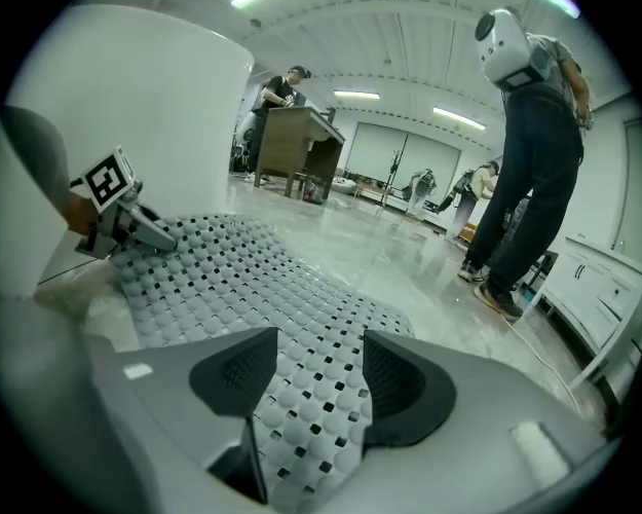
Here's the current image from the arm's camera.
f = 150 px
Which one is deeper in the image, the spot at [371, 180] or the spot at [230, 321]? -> The spot at [371, 180]
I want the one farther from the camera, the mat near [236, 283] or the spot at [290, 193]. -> The spot at [290, 193]
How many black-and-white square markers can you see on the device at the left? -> One
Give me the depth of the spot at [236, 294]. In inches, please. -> 9.0 in
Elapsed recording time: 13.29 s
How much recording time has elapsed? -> The elapsed recording time is 13.29 s.
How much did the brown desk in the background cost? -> I can't tell what the desk cost from a photo.
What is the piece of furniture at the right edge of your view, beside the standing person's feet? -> It is a white cabinet with doors and drawers.
